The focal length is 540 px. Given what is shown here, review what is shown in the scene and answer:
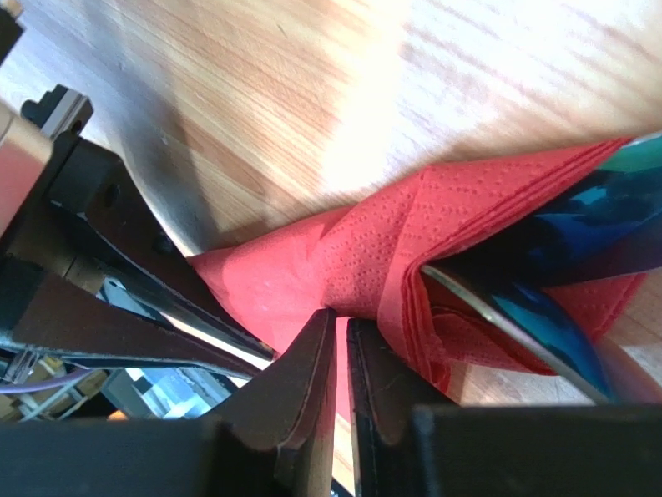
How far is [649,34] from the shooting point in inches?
2.35

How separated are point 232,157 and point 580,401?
110 mm

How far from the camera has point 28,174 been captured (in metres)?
0.10

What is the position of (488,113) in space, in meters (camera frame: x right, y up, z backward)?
(0.024, 0.021, -0.082)

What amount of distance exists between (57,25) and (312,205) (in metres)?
0.12

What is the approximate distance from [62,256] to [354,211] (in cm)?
9.8

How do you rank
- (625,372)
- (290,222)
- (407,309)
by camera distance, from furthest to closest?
(290,222)
(407,309)
(625,372)

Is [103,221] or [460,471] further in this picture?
[103,221]

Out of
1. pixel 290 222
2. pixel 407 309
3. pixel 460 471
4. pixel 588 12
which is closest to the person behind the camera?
pixel 460 471

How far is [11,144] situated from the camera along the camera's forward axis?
0.10 metres

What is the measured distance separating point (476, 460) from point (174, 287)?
174 mm

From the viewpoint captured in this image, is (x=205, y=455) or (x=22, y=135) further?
(x=22, y=135)

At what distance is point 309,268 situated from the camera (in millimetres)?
142

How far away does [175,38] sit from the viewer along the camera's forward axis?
5.39 inches

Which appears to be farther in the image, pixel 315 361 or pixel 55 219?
pixel 55 219

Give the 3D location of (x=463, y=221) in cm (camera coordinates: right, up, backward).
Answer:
(2.2, 0.4, -9.0)

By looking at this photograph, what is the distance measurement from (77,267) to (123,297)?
2.7 cm

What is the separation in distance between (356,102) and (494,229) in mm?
37

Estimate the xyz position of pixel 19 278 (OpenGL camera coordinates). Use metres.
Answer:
(-0.081, -0.008, -0.141)

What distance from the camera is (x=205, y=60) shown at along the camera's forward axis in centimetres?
13.3

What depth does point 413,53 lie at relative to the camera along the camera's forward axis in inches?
3.37

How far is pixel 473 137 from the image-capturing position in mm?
88

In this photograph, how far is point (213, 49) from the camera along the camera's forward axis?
0.418 feet
